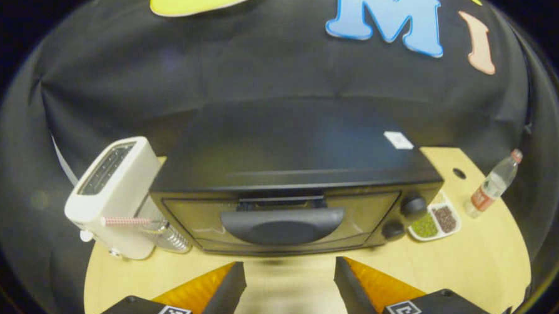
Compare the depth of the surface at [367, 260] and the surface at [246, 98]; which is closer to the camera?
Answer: The surface at [367, 260]
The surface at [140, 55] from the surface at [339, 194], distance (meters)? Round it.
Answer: ~0.57 meters
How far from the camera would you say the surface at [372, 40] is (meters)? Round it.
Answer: ~0.38 meters
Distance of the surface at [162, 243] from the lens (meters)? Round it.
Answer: ~0.27 meters
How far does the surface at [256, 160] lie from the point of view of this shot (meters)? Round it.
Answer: ~0.20 meters
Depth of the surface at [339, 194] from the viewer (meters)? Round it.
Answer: ~0.17 meters
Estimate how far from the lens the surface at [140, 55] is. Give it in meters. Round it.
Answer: ~0.35 meters
